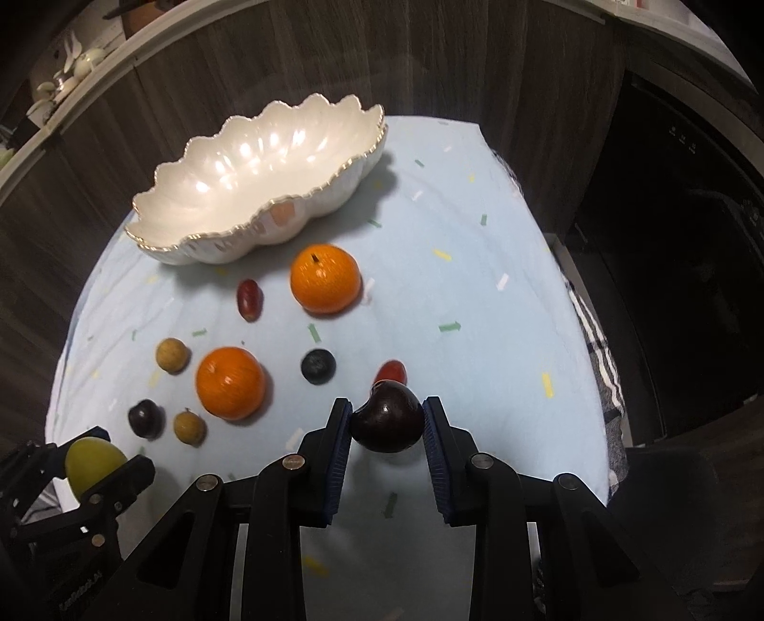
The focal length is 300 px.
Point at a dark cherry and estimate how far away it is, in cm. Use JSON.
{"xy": [387, 422], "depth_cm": 9.9}
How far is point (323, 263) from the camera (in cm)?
17.7
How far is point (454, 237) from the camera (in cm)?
22.1
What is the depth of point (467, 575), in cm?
11.0
